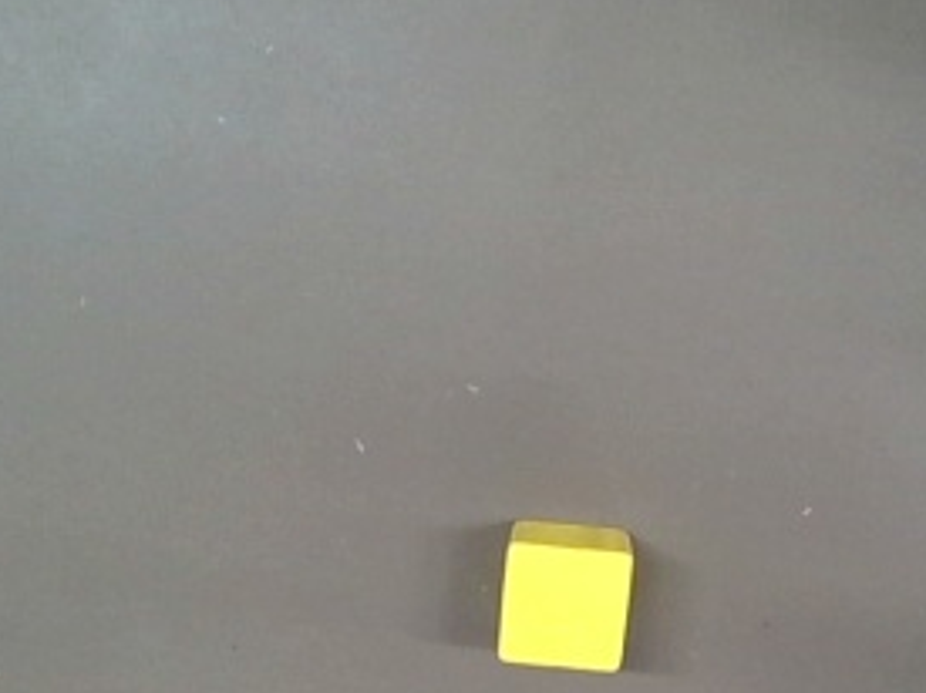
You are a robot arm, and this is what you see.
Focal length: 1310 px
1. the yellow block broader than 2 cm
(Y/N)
Y
